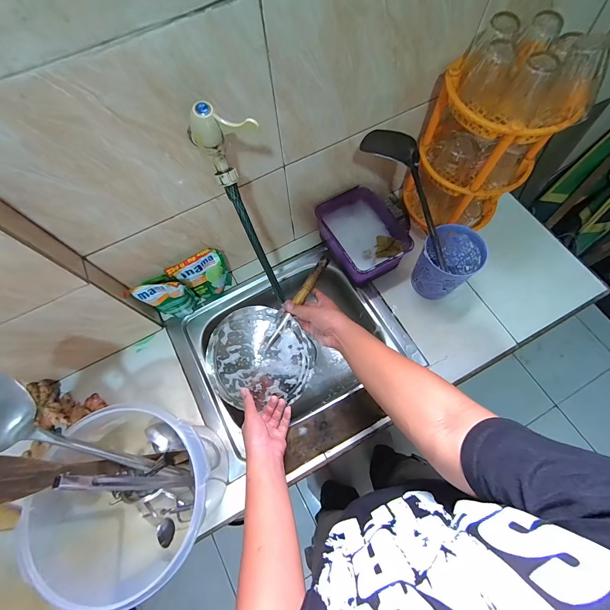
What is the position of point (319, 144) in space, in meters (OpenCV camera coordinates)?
(0.027, -0.305, 0.579)

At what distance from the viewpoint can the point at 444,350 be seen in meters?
0.72

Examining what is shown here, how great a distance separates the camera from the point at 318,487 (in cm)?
129.7

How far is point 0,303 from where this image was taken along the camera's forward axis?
45.8 centimetres

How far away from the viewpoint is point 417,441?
15.34 inches

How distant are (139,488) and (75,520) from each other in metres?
0.28

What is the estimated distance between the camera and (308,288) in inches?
26.24

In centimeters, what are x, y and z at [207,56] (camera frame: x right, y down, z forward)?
(-12.0, -30.6, 37.7)

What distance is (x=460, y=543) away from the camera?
24.6 centimetres

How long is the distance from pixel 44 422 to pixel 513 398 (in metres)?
1.95

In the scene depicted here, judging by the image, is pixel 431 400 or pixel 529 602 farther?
pixel 431 400

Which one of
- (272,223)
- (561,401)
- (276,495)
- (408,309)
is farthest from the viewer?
(561,401)

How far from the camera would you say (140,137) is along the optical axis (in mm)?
413

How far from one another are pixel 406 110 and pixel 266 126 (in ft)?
1.03

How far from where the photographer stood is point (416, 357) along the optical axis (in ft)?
2.25

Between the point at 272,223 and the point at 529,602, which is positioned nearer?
the point at 529,602

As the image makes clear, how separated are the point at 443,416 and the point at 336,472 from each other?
3.799 feet

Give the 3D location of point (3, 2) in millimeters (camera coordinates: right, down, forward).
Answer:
(-270, -270, 275)

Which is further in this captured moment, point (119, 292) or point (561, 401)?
point (561, 401)

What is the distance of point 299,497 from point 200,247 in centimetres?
118.0

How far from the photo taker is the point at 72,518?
0.59 m

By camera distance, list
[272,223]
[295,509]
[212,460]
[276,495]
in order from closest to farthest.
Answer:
[276,495], [212,460], [272,223], [295,509]

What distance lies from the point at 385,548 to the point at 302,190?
62.7 cm
